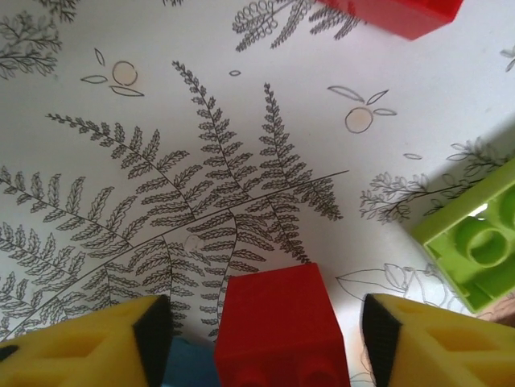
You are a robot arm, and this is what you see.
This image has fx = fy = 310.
Splitting the picture with one vertical line so the red lego @ 282,339 and the lime green lego @ 469,237 land on different sides, which side gets the lime green lego @ 469,237: right or left?

Right

In a horizontally mirrored copy of this shot, the lime green lego @ 469,237 sits on which side of the red lego @ 282,339, left or right?

Left

